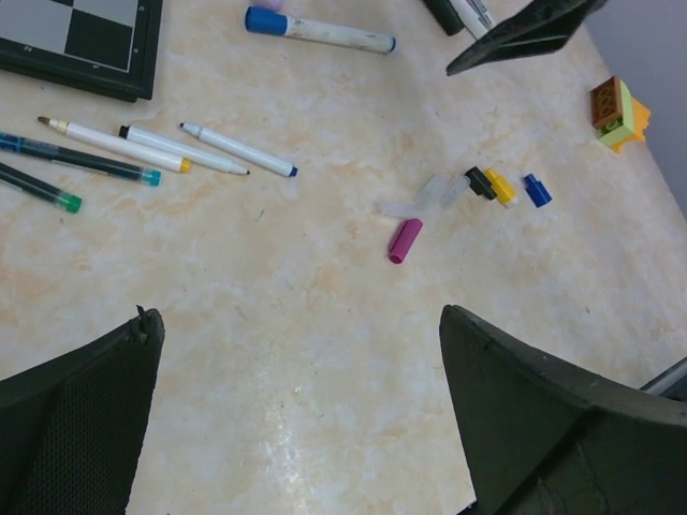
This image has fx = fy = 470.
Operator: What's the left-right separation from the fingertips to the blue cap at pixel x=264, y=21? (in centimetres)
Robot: Left 3 cm
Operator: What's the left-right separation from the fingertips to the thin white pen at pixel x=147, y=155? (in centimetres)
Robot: Left 10 cm
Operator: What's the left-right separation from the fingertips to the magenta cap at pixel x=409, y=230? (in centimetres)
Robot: Right 8 cm
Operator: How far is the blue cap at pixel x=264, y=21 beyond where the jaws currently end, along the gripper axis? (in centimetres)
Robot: 29 cm
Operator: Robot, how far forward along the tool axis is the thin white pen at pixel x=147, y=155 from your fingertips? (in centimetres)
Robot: 15 cm
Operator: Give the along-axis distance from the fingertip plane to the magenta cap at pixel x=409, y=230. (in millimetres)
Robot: 166 mm
